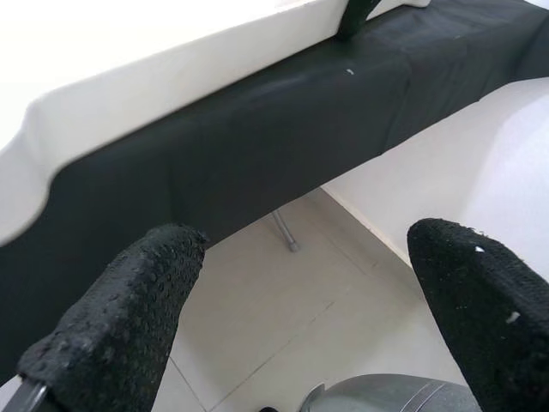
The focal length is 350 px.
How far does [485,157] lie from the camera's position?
68.4cm

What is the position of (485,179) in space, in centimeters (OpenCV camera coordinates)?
(41.5, -5.5, 70.1)

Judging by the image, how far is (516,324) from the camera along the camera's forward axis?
0.061 metres

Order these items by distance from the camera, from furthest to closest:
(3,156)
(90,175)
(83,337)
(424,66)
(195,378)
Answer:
(195,378) > (424,66) > (90,175) > (3,156) > (83,337)

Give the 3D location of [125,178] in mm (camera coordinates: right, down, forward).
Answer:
(-78, -14, 177)

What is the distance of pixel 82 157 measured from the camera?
0.535 ft

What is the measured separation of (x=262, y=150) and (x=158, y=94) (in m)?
0.076

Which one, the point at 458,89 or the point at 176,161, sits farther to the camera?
the point at 458,89

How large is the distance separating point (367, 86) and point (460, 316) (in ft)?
0.782

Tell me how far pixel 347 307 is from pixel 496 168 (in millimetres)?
461

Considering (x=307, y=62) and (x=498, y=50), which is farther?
(x=498, y=50)

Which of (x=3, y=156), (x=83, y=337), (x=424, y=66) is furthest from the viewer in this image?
(x=424, y=66)

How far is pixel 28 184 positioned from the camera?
14.0 centimetres

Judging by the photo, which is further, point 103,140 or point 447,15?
point 447,15

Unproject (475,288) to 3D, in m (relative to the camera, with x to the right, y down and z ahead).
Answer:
(0.041, 0.017, 0.072)

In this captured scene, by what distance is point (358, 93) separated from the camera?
0.277 meters

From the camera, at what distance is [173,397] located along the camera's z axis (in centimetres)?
71.8

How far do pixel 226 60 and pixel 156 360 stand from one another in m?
0.183

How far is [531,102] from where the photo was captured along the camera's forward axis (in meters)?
0.583

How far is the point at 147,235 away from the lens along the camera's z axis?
8.4 centimetres

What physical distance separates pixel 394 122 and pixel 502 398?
12.18 inches

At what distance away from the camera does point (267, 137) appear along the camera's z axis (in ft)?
0.764
